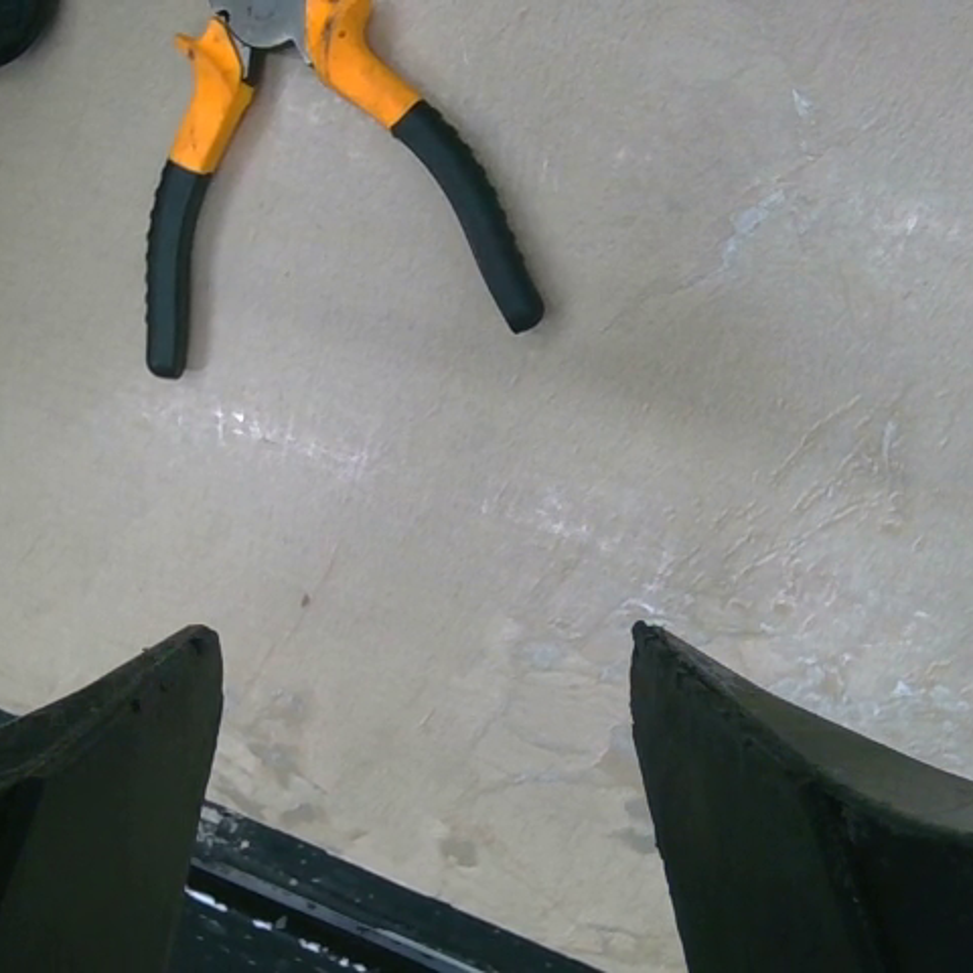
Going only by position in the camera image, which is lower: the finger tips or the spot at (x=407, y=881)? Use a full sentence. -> The spot at (x=407, y=881) is lower in the camera image.
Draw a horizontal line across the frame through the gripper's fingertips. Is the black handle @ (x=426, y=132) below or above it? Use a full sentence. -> The black handle @ (x=426, y=132) appears above the gripper's fingertips in the frame.
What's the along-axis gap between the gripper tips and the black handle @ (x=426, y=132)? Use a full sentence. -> Along the gripper's pointing direction, the black handle @ (x=426, y=132) lies ahead of the fingertips by 4.9 inches.
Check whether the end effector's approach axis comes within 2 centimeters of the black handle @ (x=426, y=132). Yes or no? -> No
